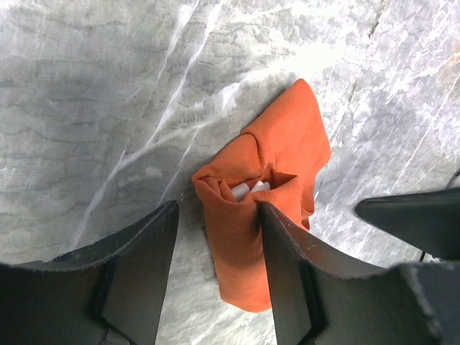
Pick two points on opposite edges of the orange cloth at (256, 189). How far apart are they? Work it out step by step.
Physical span ≈ 12.5 cm
Endpoints: (216, 273), (308, 84)
Span in pixels = √((308 − 216)² + (273 − 84)²) = 210 px
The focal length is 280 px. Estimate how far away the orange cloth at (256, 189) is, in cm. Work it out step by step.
Distance = focal length × physical span ÷ span in pixels = 280 × 12.5 ÷ 210 = 16.7 cm
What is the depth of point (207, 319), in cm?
20.1
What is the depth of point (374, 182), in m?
0.288
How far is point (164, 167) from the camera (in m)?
0.143
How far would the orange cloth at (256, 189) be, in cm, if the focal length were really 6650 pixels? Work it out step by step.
Distance = focal length × physical span ÷ span in pixels = 6650 × 12.5 ÷ 210 = 395.8 cm
